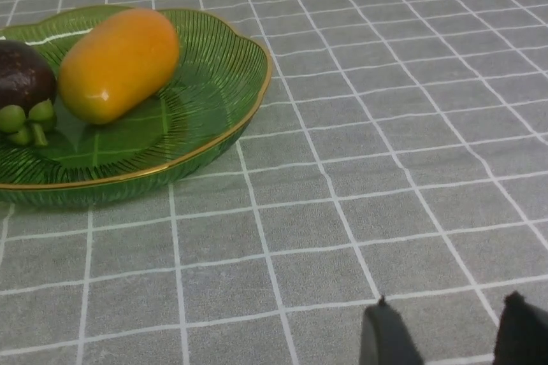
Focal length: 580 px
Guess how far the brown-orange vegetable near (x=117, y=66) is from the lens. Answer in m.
About 0.386 meters

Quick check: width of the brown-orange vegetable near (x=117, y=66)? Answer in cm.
About 6.1 centimeters

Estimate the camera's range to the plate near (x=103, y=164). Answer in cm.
About 38.1 centimeters

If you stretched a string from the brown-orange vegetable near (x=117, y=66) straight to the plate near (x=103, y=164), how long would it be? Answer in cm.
About 6.6 centimeters

